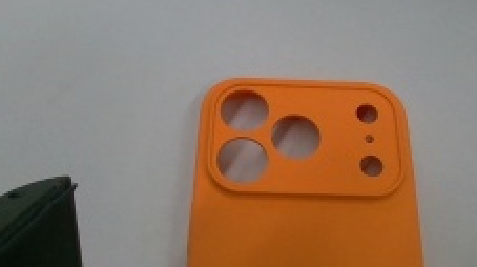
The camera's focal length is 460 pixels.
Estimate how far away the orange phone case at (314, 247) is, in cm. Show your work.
Real size ≈ 7.4 cm
Edges: (190, 247), (419, 247)
Apparent size = 419 - 190 = 229 px
Distance from the camera = focal length × real size / apparent size = 460 × 7.4 / 229 = 14.9 cm
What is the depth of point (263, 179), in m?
0.153
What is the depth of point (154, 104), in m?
0.177
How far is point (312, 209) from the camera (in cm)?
15.1
